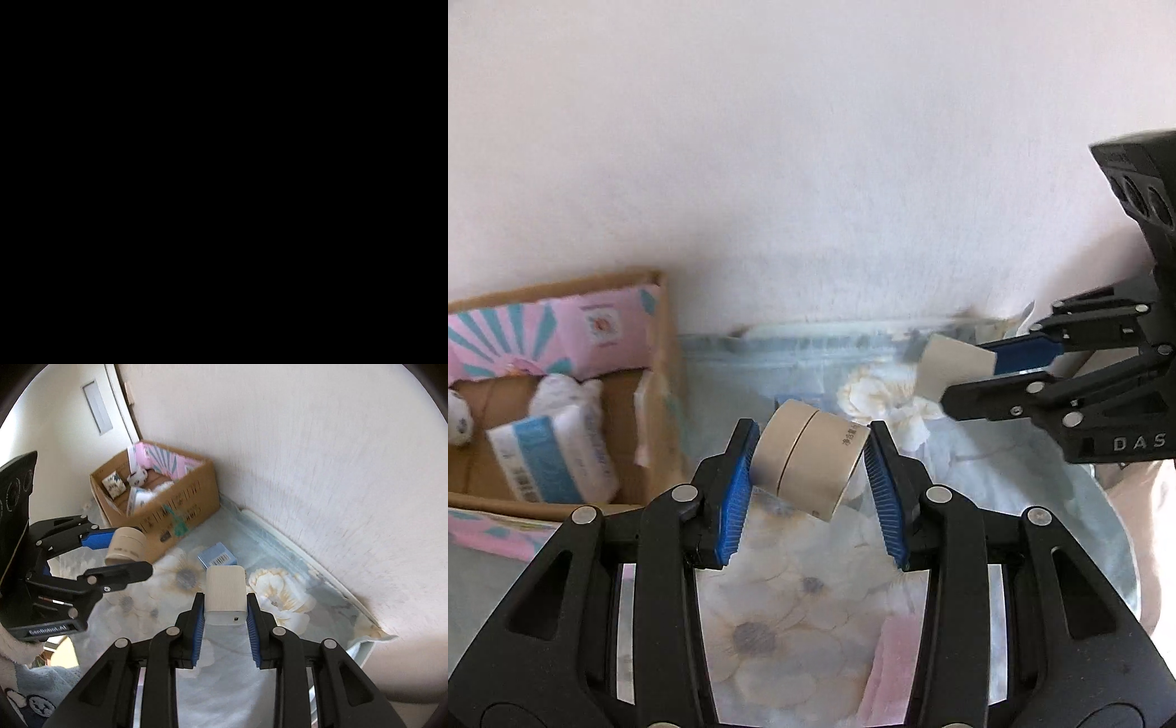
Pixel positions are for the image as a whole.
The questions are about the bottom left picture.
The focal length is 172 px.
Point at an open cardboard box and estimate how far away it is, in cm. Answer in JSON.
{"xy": [157, 498], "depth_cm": 18.5}
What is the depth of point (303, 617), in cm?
18.2
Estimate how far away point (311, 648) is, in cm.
6.4
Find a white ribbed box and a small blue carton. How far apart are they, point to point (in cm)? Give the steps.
White ribbed box: pixel (225, 592), depth ~ 10.3 cm
Small blue carton: pixel (217, 557), depth ~ 20.6 cm
Gap across the image ~ 2.0 cm
Depth gap = 20.6 - 10.3 = 10.3 cm
Straight-line distance = sqrt(gap across the image**2 + depth gap**2) = sqrt(2.0**2 + 10.3**2) = 10.5 cm
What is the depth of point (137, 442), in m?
0.372
